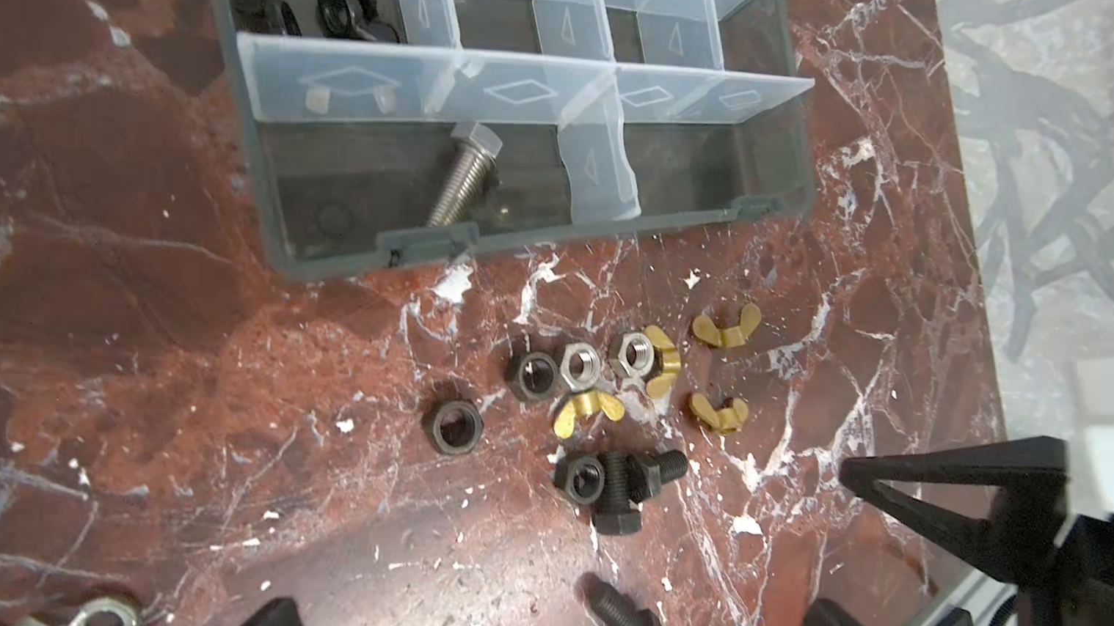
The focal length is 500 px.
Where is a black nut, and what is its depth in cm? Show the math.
Location: (455, 418)
Edges: (448, 401), (461, 454)
Apparent size = √((461 - 448)² + (454 - 401)²) = 55 px
True size ≈ 2.4 cm
Distance = focal length · true size / apparent size = 500 · 2.4 / 55 = 21.8 cm
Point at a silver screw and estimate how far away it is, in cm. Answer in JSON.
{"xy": [480, 144], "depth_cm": 22.3}
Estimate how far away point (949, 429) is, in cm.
47.0
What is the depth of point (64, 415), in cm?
17.1
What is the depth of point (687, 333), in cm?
31.3
